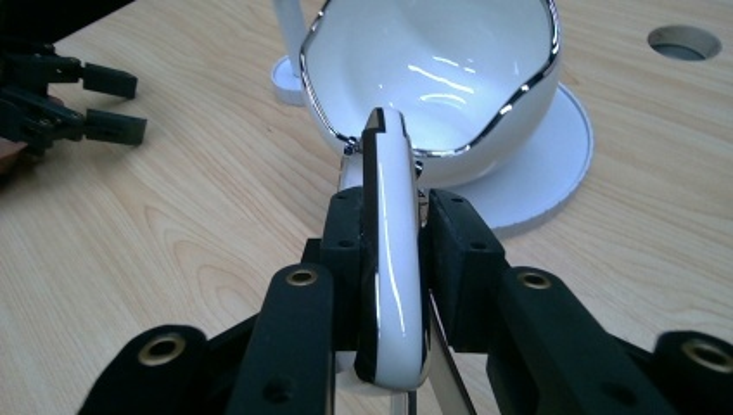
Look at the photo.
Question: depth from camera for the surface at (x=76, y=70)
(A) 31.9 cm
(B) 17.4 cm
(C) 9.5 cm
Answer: A

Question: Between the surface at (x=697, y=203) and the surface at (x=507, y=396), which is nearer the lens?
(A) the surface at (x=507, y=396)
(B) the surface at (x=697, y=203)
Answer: A

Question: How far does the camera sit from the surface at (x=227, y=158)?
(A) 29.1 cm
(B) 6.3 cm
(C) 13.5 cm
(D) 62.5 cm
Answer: A

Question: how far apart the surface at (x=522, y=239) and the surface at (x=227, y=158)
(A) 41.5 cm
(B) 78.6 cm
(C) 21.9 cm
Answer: C

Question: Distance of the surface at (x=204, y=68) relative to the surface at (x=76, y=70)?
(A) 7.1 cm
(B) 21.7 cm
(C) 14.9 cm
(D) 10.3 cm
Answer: D

